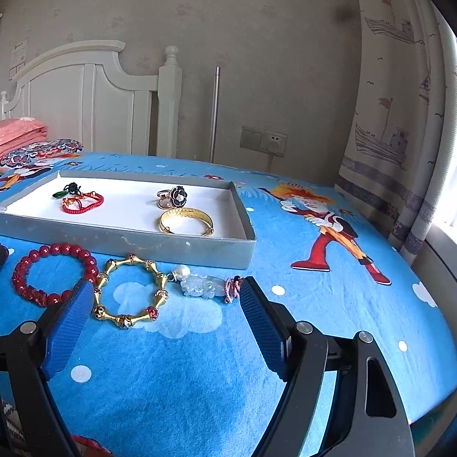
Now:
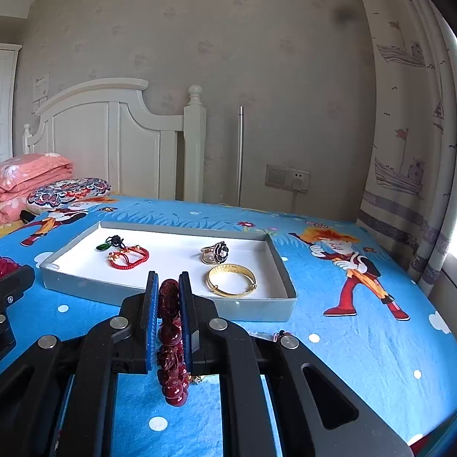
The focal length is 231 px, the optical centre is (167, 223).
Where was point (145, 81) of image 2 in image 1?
[122, 43]
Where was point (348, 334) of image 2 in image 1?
[319, 290]
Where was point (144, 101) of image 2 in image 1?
[120, 62]
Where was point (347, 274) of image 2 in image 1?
[320, 230]
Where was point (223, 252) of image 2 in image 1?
[180, 197]
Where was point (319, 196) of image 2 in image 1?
[296, 160]
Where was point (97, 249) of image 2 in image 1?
[53, 196]
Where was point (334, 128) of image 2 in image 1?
[314, 94]
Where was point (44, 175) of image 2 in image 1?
[18, 139]
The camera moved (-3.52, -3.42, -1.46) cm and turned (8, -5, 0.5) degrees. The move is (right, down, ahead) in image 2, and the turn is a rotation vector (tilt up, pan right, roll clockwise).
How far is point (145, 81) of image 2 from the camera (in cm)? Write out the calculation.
Same point in image 1: (122, 43)
Lens distortion: too large to triangulate
Depth by eye ≈ 94.1 cm
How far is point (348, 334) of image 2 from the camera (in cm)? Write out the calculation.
Same point in image 1: (319, 290)
Lens distortion: too large to triangulate
Depth by eye ≈ 16.9 cm
